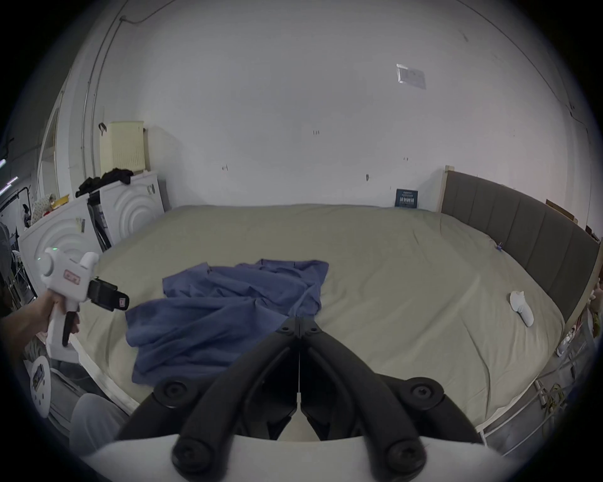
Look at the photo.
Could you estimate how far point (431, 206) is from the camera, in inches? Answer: About 43 in from the camera.
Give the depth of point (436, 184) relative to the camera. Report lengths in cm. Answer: Roughly 103 cm from the viewpoint.
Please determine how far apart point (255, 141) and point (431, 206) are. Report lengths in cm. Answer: About 135 cm apart.
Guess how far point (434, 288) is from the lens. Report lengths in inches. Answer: It's about 15 in away.
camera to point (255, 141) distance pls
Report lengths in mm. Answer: 1040 mm from the camera.
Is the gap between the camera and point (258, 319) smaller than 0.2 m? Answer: no
